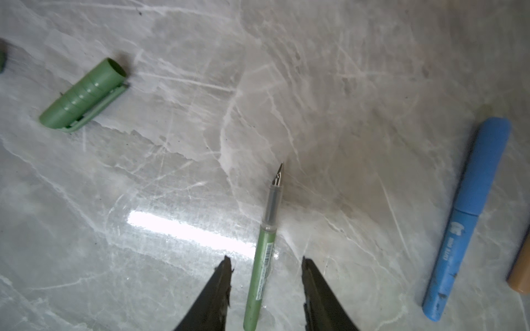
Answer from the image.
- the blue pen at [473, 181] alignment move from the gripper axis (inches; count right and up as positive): [5, 1]
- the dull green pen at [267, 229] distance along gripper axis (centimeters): 4
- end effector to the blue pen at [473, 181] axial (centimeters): 4
